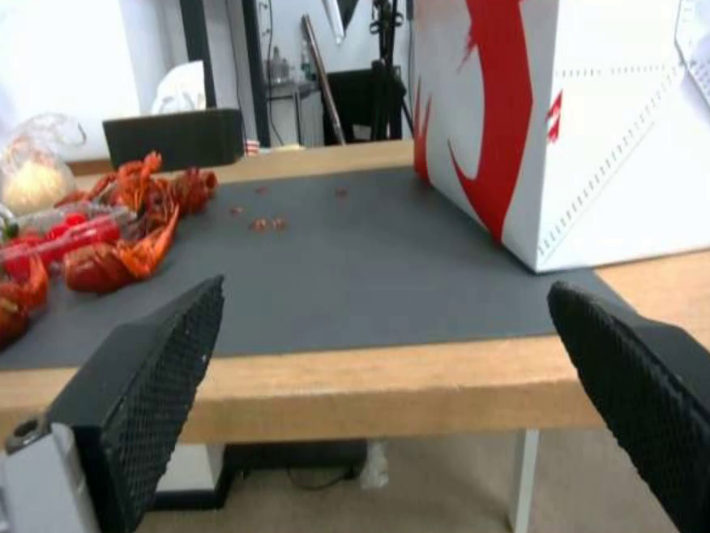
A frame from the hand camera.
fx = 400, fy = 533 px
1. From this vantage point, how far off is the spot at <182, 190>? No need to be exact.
That's 48cm.
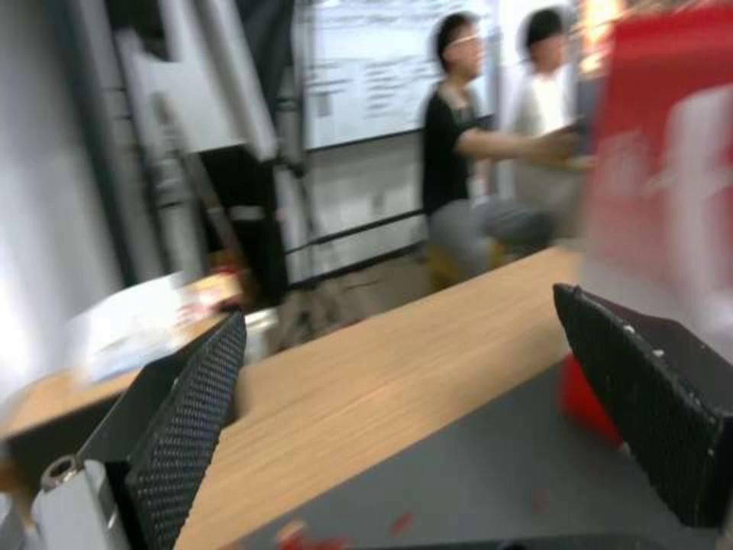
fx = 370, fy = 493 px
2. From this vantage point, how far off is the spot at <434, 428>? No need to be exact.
That's 43cm.
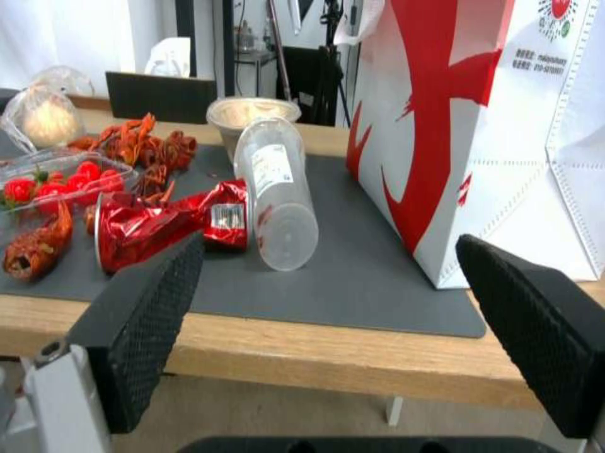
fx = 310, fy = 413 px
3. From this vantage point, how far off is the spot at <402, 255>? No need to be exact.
That's 34cm.
